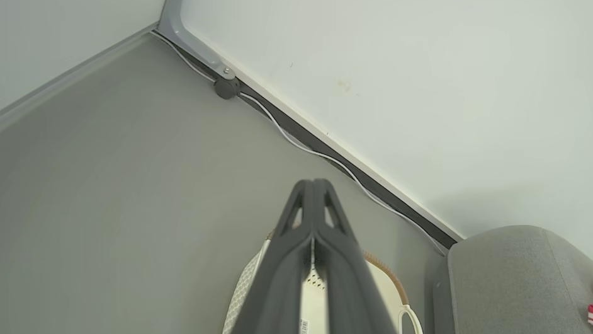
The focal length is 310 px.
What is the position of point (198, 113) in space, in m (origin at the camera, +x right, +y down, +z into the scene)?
(-0.202, -0.110, 0.641)

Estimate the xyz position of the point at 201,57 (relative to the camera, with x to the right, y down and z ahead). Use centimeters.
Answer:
(-19.9, -22.8, 64.8)

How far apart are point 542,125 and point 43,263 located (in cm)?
87.2

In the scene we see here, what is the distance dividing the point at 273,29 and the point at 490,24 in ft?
1.29

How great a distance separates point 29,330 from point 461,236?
0.93m

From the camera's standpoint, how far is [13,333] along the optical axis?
12.78 inches

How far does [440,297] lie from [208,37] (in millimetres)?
765

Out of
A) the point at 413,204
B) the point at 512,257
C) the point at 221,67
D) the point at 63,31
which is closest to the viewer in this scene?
the point at 63,31

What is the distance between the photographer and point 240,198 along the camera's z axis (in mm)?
587

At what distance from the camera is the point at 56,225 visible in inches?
15.93

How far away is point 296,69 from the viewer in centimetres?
66.6

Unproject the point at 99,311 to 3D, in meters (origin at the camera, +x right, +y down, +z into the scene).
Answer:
(-0.250, 0.183, 0.380)

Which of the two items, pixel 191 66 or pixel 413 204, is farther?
pixel 413 204

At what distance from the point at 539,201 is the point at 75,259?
3.083 ft

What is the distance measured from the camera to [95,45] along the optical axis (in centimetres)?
48.3

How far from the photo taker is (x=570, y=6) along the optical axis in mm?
467

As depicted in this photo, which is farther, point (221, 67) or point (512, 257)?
point (221, 67)

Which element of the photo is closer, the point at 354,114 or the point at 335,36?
the point at 335,36

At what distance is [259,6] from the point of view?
59.7 centimetres

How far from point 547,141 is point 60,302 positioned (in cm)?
88.1

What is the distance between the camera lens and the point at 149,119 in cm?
56.9

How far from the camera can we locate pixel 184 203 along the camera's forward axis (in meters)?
0.52

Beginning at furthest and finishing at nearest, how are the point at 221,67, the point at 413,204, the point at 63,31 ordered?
the point at 413,204
the point at 221,67
the point at 63,31
